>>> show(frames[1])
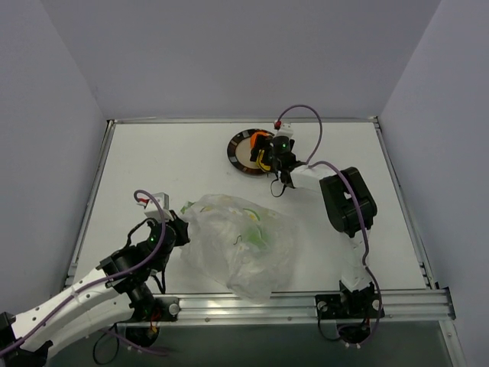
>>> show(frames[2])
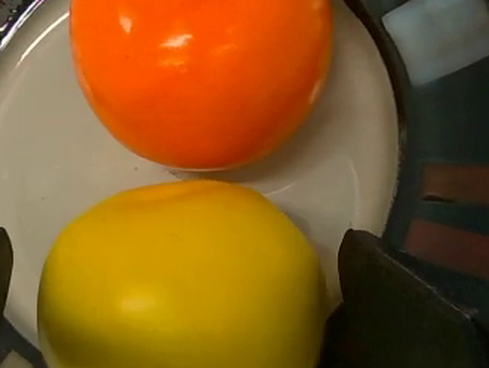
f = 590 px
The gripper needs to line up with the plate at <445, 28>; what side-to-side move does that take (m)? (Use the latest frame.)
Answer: right by 0.08
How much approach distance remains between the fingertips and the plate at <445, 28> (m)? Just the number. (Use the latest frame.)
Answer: 0.06
